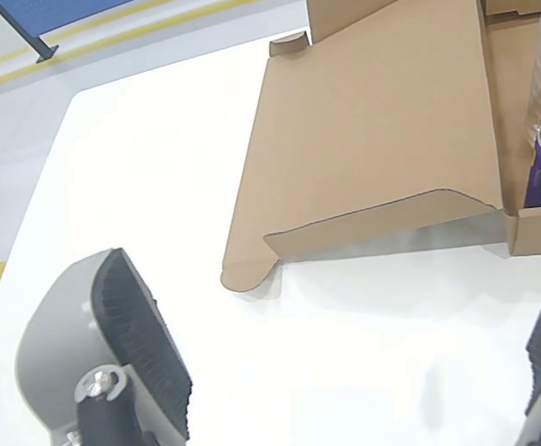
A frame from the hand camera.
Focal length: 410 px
Say which is more distant from the camera: the point at (32,163) or the point at (502,350). Answer: the point at (32,163)
What's the spatial distance between the point at (274,405) and the point at (355,380)? No need to be exact. Answer: 71 millimetres
Measure how far the point at (502,350) and the point at (32,163) are from each other. No need to be exact. Answer: 2518 millimetres
Would you say the point at (9,306) is behind the point at (274,405), depth-wise, from the camera's view? Answer: yes
